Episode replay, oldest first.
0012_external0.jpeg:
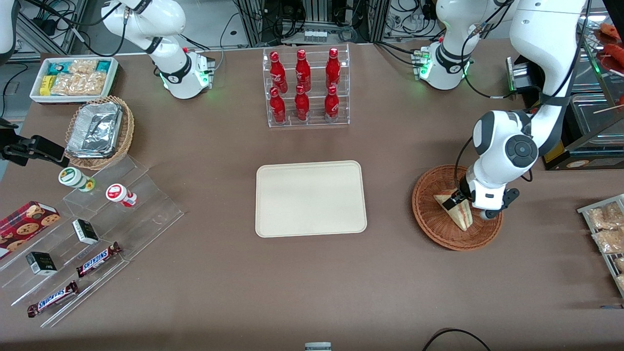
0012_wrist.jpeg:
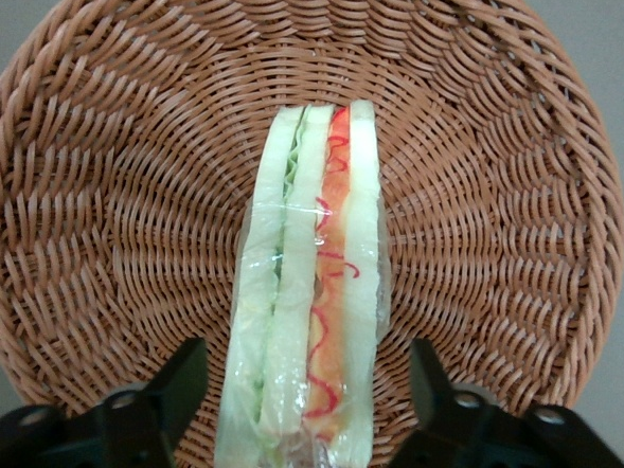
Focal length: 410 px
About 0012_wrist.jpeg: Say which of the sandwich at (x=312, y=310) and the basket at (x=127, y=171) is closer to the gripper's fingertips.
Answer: the sandwich
